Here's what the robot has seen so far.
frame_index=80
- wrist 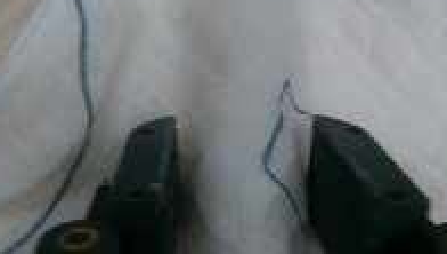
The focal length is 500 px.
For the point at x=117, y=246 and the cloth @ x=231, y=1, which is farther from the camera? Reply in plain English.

Comparing the point at x=117, y=246 with the cloth @ x=231, y=1, the object at greater depth is the cloth @ x=231, y=1.

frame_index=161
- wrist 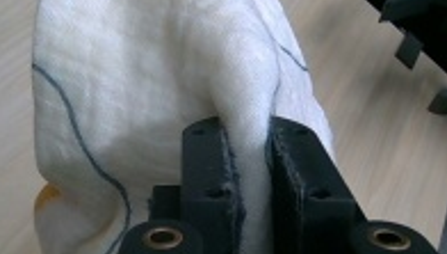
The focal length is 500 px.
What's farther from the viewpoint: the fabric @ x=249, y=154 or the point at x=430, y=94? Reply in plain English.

Of the fabric @ x=249, y=154 and the point at x=430, y=94, the one sitting further away is the point at x=430, y=94.

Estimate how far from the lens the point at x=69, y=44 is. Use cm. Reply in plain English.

Relative to the camera, the point at x=69, y=44 sits at a depth of 11.4 centimetres.

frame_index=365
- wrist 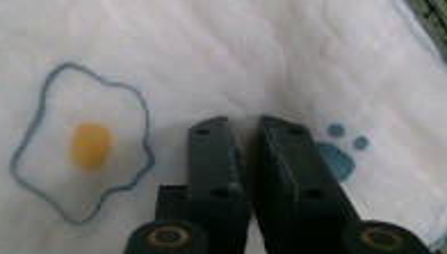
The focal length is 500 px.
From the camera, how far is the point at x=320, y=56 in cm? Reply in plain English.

The point at x=320, y=56 appears at a camera distance of 8.7 centimetres.

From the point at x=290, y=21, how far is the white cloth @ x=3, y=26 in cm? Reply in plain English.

The Euclidean distance from the point at x=290, y=21 to the white cloth @ x=3, y=26 measures 4.9 centimetres.

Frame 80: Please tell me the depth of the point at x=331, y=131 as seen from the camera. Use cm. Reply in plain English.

The distance from the camera to the point at x=331, y=131 is 9.1 centimetres.

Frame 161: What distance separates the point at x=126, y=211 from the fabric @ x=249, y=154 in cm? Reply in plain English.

The direct distance between the point at x=126, y=211 and the fabric @ x=249, y=154 works out to 4.5 centimetres.

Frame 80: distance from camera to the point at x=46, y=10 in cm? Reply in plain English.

The camera's distance to the point at x=46, y=10 comes out to 11.8 centimetres.

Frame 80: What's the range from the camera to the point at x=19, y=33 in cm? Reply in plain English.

From the look of it, the point at x=19, y=33 is 13.5 centimetres from the camera.

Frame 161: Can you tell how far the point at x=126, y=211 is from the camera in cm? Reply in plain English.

The range from the camera to the point at x=126, y=211 is 12.6 centimetres.

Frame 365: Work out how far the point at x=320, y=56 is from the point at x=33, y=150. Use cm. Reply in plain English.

Going straight from the point at x=320, y=56 to the point at x=33, y=150 covers 5.4 centimetres.

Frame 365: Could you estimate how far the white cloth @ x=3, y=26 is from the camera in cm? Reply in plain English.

From the look of it, the white cloth @ x=3, y=26 is 8.2 centimetres from the camera.

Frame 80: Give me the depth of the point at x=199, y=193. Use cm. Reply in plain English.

The distance from the camera to the point at x=199, y=193 is 9.1 centimetres.

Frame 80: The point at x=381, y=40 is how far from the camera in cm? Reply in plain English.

Measured from the camera, the point at x=381, y=40 is 11.3 centimetres away.

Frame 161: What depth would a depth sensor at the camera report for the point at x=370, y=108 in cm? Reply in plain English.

The depth of the point at x=370, y=108 is 41.1 centimetres.

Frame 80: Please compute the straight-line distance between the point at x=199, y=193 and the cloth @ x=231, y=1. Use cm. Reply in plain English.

The segment joining the point at x=199, y=193 and the cloth @ x=231, y=1 has a length of 4.1 centimetres.

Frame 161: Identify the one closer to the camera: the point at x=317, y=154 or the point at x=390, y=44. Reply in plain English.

From the camera's viewpoint, the closer of the point at x=317, y=154 and the point at x=390, y=44 is the point at x=317, y=154.

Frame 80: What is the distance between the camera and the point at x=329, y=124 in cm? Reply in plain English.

Seen from the camera, the point at x=329, y=124 lies at a depth of 9.4 centimetres.

